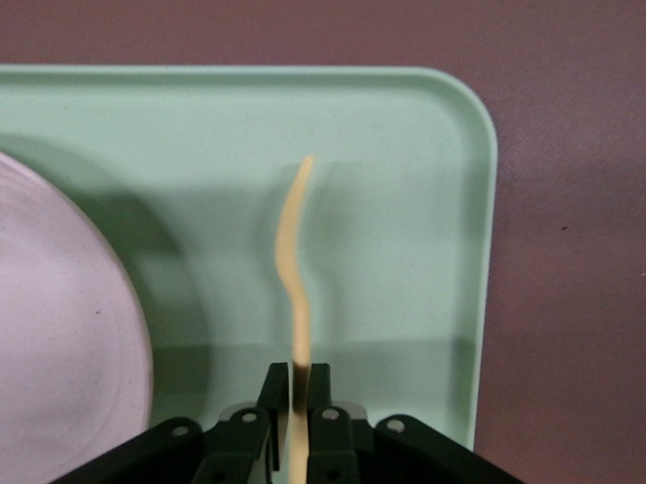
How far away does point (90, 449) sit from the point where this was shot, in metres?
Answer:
Close to 0.19 metres.
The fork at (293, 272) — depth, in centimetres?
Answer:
About 17 centimetres.
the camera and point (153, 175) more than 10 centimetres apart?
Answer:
Yep
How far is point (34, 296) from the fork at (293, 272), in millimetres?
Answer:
I'd say 123 millimetres.
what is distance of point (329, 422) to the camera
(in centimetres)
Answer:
Roughly 11 centimetres from the viewpoint.
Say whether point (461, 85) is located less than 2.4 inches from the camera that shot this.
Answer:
Nope
